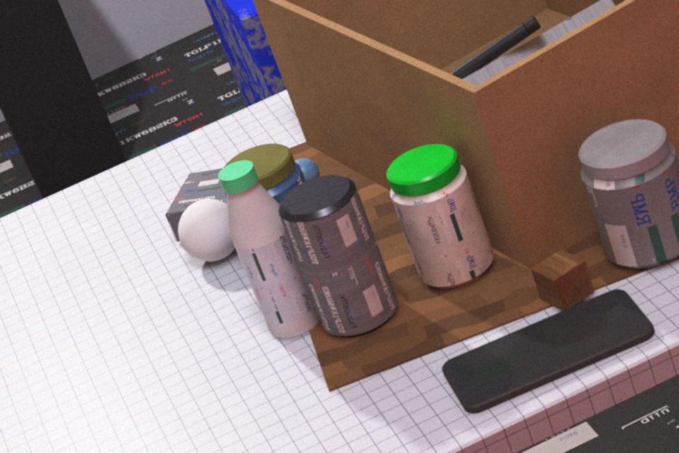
Input: The ball at column 206, row 231 vs the phone at column 547, row 350, which is nearer the lens?
Options: the phone | the ball
Output: the phone
Input: Between the surface at column 520, row 172 and the surface at column 128, row 369, what's the distance?
Options: 0.8 m | 0.2 m | 0.4 m
Output: 0.4 m
Input: The can at column 338, row 255 and the ball at column 206, row 231: distance? In m, please. No need to be exact.
Output: 0.2 m.
